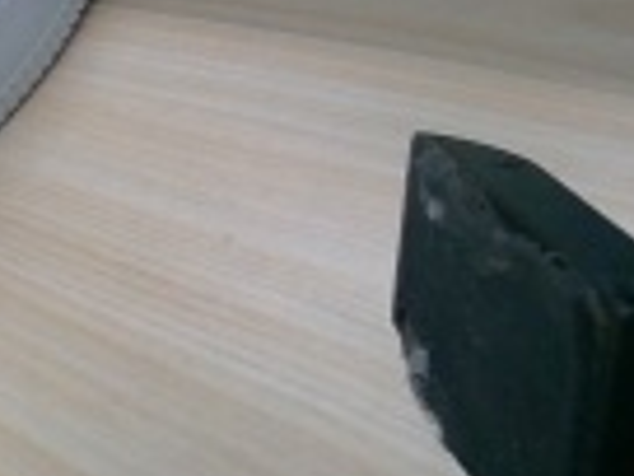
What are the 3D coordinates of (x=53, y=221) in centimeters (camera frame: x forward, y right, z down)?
(22.6, -6.0, -0.3)

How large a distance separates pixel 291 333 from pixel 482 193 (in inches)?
4.06

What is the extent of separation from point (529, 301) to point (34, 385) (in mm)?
136

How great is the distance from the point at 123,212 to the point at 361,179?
0.052 m

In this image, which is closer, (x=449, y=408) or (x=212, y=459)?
(x=449, y=408)

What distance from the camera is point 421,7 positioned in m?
0.242

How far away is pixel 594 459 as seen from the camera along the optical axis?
8.0cm

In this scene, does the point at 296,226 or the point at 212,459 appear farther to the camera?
the point at 296,226

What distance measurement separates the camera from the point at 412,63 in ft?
0.756

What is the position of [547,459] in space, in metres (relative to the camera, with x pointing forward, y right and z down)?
(0.084, 0.016, 0.016)

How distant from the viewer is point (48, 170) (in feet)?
0.780

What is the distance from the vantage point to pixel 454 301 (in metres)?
0.097

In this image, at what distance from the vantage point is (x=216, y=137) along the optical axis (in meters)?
0.231

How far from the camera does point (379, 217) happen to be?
0.675 feet

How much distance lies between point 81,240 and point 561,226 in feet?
0.490

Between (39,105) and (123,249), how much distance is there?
0.201 ft

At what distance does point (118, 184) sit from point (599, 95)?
3.96 inches

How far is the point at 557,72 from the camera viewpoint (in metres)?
0.219

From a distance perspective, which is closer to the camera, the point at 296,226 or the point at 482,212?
the point at 482,212

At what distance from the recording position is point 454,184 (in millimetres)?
97

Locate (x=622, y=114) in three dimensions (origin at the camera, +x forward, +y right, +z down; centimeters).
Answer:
(20.8, 5.6, -2.4)

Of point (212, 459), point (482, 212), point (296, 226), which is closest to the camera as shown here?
point (482, 212)

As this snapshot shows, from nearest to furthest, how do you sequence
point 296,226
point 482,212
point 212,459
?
point 482,212 < point 212,459 < point 296,226
